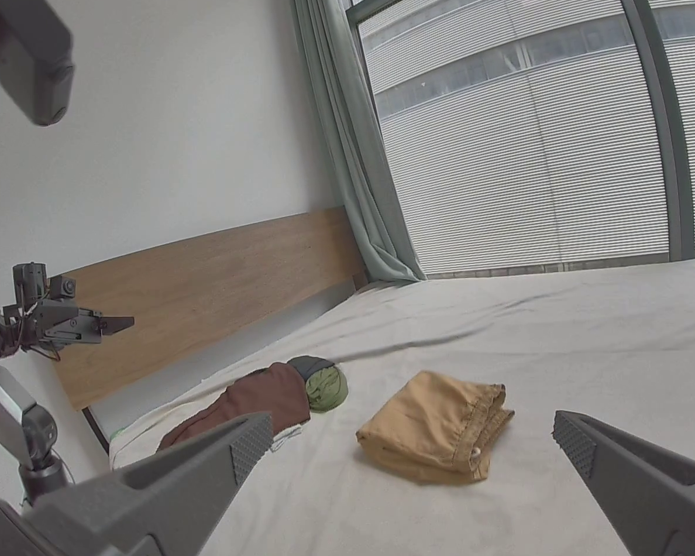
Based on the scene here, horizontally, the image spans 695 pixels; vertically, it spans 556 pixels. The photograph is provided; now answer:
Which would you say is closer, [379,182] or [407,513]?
[407,513]

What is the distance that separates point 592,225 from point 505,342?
0.81 meters

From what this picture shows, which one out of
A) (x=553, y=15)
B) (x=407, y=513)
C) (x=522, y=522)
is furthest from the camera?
(x=553, y=15)

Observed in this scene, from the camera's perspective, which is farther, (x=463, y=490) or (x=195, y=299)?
(x=195, y=299)

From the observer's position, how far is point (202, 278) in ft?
3.66

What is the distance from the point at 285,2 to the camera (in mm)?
1504

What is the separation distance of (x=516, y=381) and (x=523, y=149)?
108.4 cm

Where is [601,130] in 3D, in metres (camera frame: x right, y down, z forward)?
(1.053, -0.634, 0.913)

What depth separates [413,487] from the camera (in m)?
0.41

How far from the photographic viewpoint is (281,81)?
147.9cm

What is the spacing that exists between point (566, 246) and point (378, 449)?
1.20 metres

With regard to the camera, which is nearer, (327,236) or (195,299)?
(195,299)

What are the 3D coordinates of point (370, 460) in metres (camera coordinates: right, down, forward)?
(0.031, 0.331, 0.506)

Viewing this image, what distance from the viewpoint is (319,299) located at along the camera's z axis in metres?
1.53

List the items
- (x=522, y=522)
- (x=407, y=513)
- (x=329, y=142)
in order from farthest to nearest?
(x=329, y=142) → (x=407, y=513) → (x=522, y=522)

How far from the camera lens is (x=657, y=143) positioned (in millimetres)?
767

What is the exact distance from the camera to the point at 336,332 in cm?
115.0

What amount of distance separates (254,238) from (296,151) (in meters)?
0.56

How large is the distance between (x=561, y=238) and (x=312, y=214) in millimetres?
1210

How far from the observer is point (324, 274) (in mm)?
1562

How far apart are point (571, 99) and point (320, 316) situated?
149.5cm

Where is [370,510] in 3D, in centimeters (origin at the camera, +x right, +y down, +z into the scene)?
(2.0, 35.5, 40.0)

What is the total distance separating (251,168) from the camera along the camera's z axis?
134.7 centimetres
